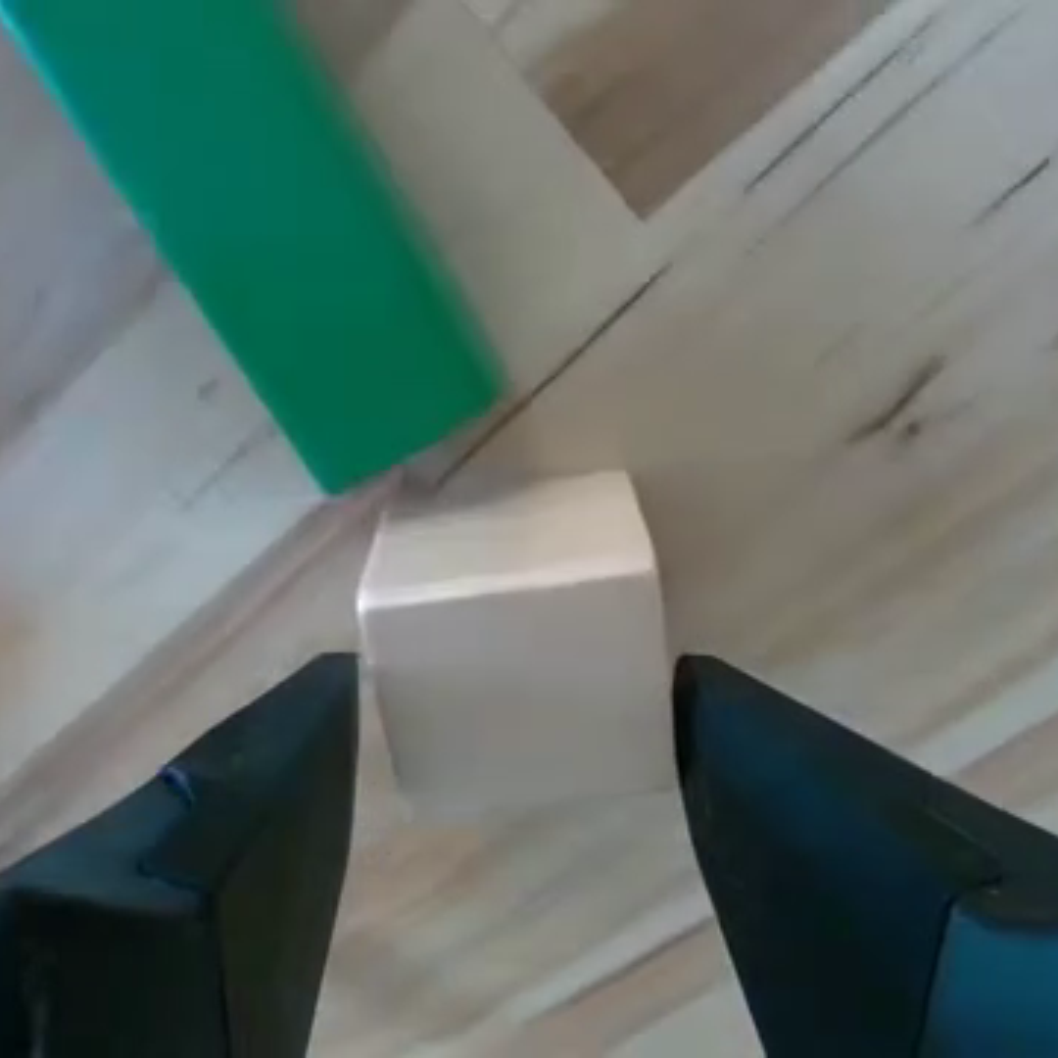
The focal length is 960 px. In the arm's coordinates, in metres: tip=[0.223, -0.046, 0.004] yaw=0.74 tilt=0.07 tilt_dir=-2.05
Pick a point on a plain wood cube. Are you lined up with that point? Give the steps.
Plain wood cube: pixel (512, 621)
Spot straight below the gripper: (531, 704)
Error right in the image ≈ -0.002 m
Error up in the image ≈ 0.014 m
Image right, in the arm's axes = (cos(yaw), sin(yaw)) = (cos(0.74), sin(0.74)) = (0.738, 0.674)
Image up, in the arm's axes = (-sin(yaw), cos(yaw)) = (-0.674, 0.738)
Move = error right × image right + error up × image up = -0.002 × (0.738, 0.674) + 0.014 × (-0.674, 0.738) = (-0.011, 0.009) m
New position = tip + move = (0.223, -0.046) + (-0.011, 0.009) = (0.212, -0.037) m
Distance to move = √((-0.011)² + 0.009²) = 0.014 m
Lined up (within 0.02 m)? 0.014 < 0.02, so yes
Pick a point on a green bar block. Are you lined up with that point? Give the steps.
Green bar block: pixel (192, 86)
Spot straight below the gripper: (531, 704)
Error right in the image ≈ -0.034 m
Error up in the image ≈ 0.065 m
Image right, in the arm's axes = (cos(yaw), sin(yaw)) = (cos(0.74), sin(0.74)) = (0.738, 0.674)
Image up, in the arm's axes = (-sin(yaw), cos(yaw)) = (-0.674, 0.738)
Move = error right × image right + error up × image up = -0.034 × (0.738, 0.674) + 0.065 × (-0.674, 0.738) = (-0.069, 0.025) m
New position = tip + move = (0.223, -0.046) + (-0.069, 0.025) = (0.154, -0.021) m
Distance to move = √((-0.069)² + 0.025²) = 0.073 m
Lined up (within 0.02 m)? 0.073 ≥ 0.02, so no
